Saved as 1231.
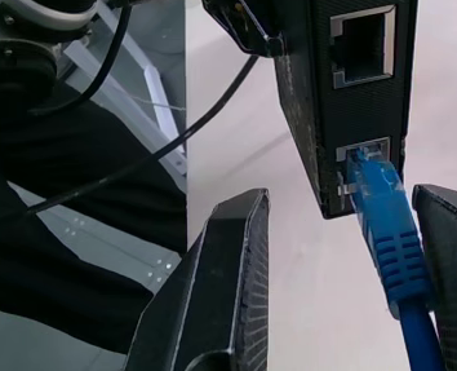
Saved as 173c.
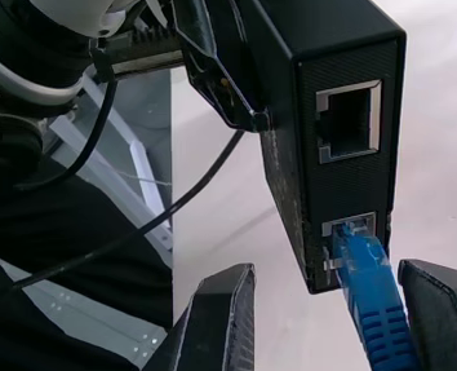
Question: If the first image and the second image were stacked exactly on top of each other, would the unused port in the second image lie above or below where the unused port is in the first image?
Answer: below

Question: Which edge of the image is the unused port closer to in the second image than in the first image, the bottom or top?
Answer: bottom

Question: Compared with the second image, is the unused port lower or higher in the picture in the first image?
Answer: higher

